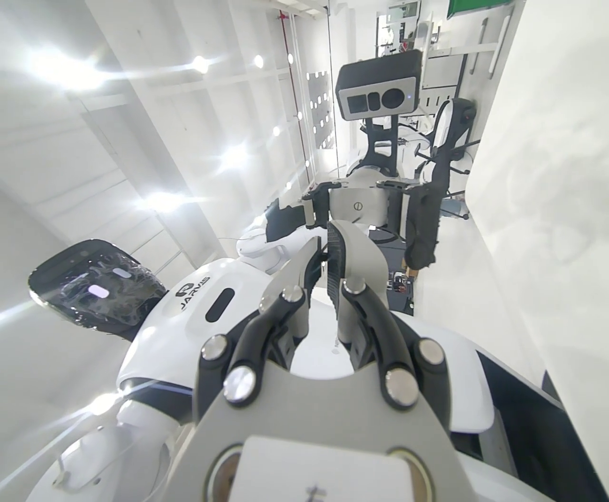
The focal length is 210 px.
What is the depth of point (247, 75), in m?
4.465
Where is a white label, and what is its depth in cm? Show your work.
Position in the image: (276, 469)
Edges: (238, 468), (408, 468)
Size in pixels = 408 - 238 = 170 px
Real size ~ 3.6 cm
Depth = focal length * real size / size in pixels = 210 * 3.6 / 170 = 4.4 cm
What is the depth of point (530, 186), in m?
0.300
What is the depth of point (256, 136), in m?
4.877
